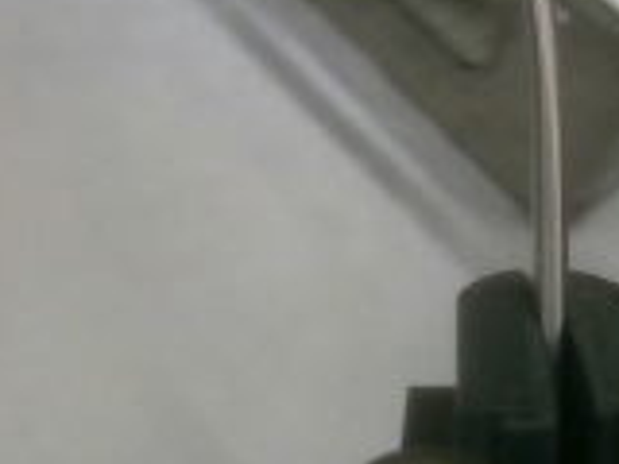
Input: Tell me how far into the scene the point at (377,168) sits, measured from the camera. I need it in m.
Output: about 0.229 m
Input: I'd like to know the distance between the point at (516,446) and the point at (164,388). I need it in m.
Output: about 0.137 m
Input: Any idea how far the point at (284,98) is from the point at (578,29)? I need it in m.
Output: about 0.095 m
